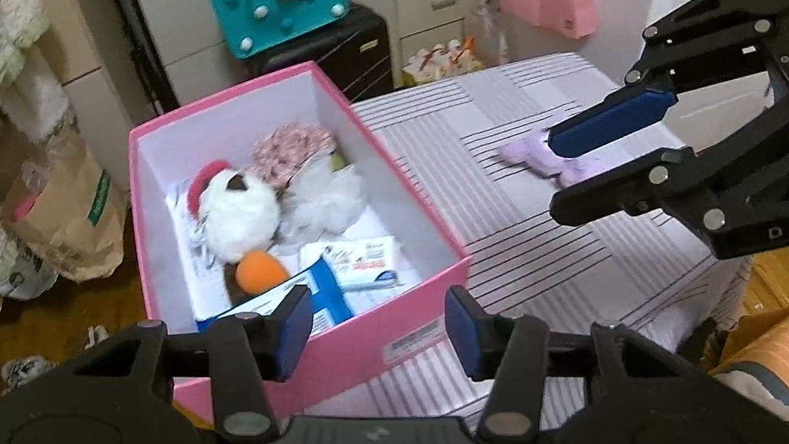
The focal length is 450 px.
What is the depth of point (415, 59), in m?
1.393
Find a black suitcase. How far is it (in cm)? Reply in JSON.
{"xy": [346, 53], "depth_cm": 100.5}
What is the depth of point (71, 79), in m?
0.991
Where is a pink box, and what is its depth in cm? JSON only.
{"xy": [417, 289], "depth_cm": 25.0}
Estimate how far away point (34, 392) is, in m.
0.052
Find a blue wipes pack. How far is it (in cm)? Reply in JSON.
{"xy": [328, 295], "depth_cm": 32.9}
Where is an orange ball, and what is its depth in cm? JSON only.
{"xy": [259, 271], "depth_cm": 35.4}
